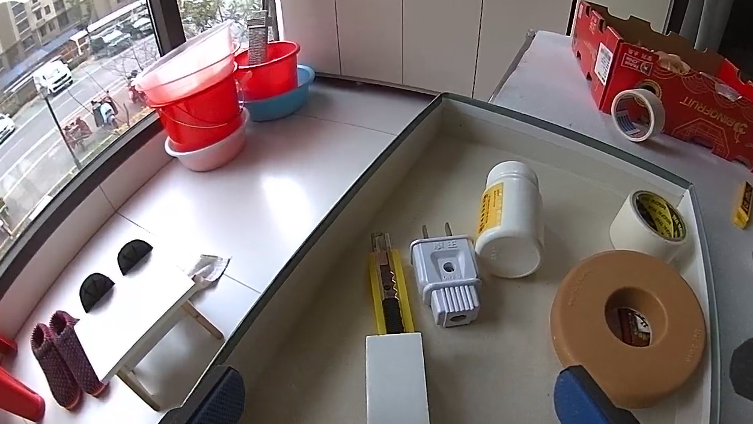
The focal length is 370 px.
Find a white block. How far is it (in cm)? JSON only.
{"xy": [399, 421], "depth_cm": 12.5}
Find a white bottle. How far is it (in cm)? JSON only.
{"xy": [509, 245], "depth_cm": 16.9}
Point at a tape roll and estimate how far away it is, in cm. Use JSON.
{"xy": [636, 109], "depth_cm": 31.3}
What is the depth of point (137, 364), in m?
0.701
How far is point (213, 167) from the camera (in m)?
1.128
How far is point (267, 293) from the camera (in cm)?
14.6
